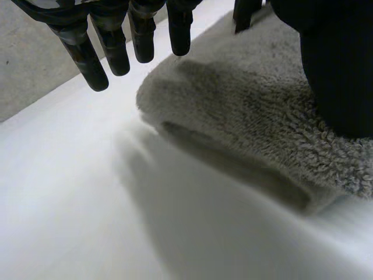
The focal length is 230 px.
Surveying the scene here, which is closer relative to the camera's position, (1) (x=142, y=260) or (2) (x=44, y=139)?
(1) (x=142, y=260)

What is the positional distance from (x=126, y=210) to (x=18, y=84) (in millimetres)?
556

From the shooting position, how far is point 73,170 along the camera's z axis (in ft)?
0.775

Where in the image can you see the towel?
(262, 116)

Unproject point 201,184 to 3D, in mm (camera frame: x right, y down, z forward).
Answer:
(11, 31, 167)

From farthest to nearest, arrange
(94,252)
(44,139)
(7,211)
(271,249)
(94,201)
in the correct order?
(44,139)
(7,211)
(94,201)
(94,252)
(271,249)

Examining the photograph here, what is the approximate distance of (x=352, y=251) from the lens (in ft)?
0.374

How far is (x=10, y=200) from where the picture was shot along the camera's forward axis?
0.790ft

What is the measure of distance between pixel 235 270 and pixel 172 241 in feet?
0.138

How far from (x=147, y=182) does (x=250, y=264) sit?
0.097m

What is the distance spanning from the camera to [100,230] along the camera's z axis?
16.4 cm

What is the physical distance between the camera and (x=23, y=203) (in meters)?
0.227

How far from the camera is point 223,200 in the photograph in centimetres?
15.3

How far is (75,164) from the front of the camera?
0.244 m

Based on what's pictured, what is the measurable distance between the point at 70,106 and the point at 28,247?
28.4 cm

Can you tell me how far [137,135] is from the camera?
0.238 metres

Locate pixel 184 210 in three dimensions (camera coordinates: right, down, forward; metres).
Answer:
(-0.002, 0.047, 0.156)

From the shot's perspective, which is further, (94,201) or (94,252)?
(94,201)
